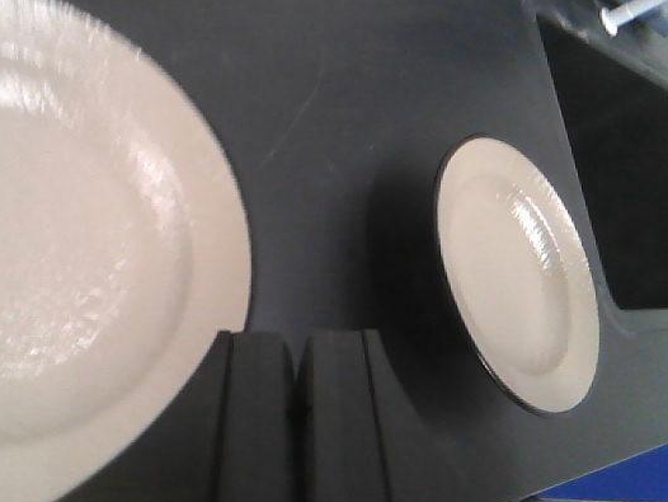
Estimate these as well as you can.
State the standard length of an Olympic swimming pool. 50 metres
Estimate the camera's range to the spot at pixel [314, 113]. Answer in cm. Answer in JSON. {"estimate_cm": 44.0}
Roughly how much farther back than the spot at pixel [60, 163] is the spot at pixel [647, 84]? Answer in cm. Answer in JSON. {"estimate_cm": 75.5}
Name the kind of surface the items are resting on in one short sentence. They are on a smooth, dark grey or black countertop.
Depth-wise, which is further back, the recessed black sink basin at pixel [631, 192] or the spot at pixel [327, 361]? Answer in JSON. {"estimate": "recessed black sink basin at pixel [631, 192]"}
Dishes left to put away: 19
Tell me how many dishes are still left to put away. 19 dishes
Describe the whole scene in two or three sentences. Two pale, glossy round plates are on a dark surface, one partly cut off at the left and the other tilted toward the right. A black recessed area is at the upper right, with a bit of blue in the bottom right corner. Dark gripper fingers reach in from the bottom edge.
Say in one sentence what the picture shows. It shows a close view of two cream-coloured plates on a dark surface, with a gripper's dark fingers at the bottom.
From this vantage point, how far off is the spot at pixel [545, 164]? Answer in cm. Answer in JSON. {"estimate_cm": 67.7}
